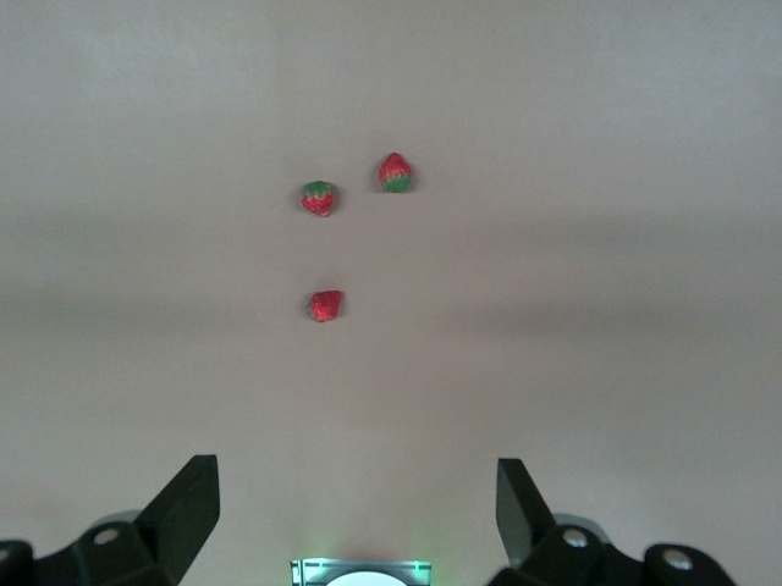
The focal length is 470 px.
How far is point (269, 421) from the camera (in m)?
0.58
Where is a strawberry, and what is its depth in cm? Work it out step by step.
Pixel: (395, 173)
Endpoints: (395, 153), (395, 192)
Apparent size = 192 - 153 = 39 px
True size ~ 3.7 cm
Depth = focal length * true size / apparent size = 470 * 3.7 / 39 = 44.6 cm
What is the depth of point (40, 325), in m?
0.53
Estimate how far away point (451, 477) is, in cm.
61.1
